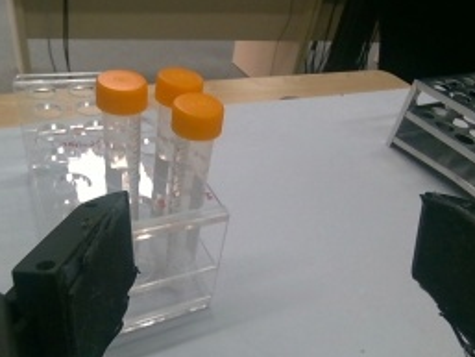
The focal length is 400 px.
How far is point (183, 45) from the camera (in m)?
2.444
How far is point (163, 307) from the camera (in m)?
0.221
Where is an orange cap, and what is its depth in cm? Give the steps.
Pixel: (122, 87)
Endpoints: (97, 92), (146, 92)
Span in the image = 146 - 97 = 49 px
Actual span ~ 2.0 cm
Distance from the camera = focal length * actual span / span in the image = 400 * 2.0 / 49 = 16.3 cm
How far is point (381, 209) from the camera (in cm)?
33.5
